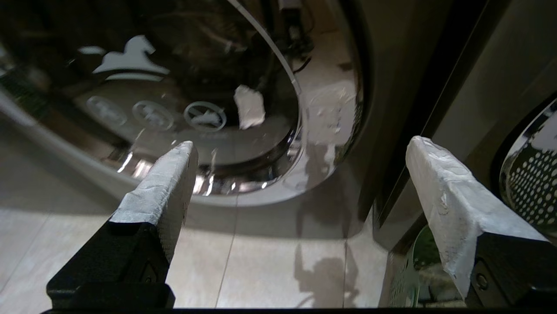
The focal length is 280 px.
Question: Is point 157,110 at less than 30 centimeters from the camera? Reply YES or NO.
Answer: NO

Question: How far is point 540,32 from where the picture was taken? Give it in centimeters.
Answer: Roughly 23.5 centimeters.

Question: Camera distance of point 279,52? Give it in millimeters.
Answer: Maybe 298 millimeters.

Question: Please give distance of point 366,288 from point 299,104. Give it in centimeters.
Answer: I get 62.3 centimeters.

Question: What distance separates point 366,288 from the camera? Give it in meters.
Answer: Around 0.762 meters.

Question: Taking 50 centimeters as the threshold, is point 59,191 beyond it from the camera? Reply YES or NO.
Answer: YES

